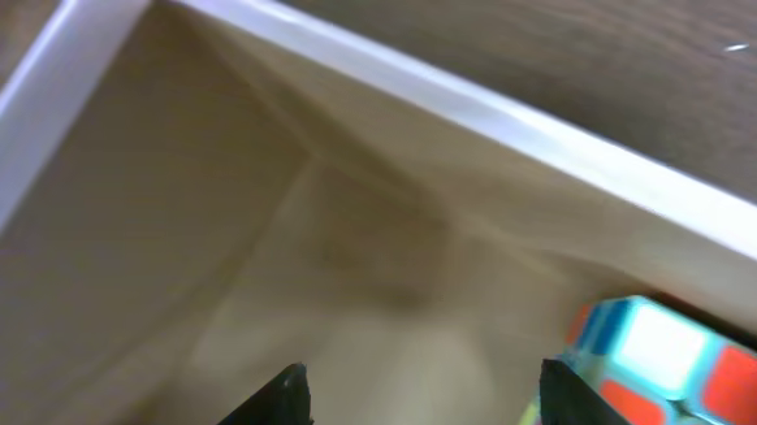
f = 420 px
Input: Please report the distance between the lens and the colour cube. Tell me briefly.
Output: Somewhere near 0.089 metres.
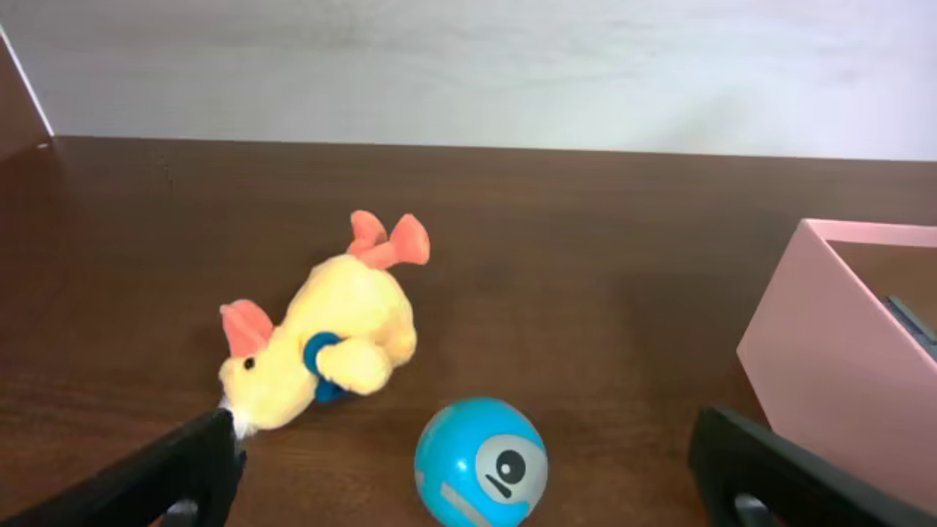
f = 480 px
Input: Please report the distance between the lens and the yellow plush duck. Tell me briefly.
Output: Somewhere near 0.241 metres.
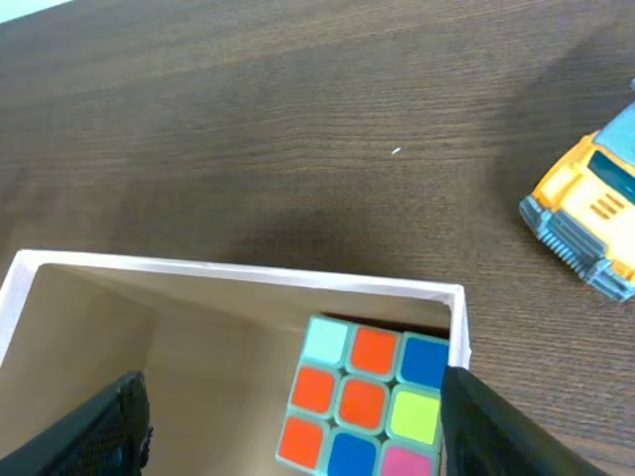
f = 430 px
Input: Please report the distance between the lens and the colour cube. Tell me briefly.
Output: Somewhere near 0.151 metres.
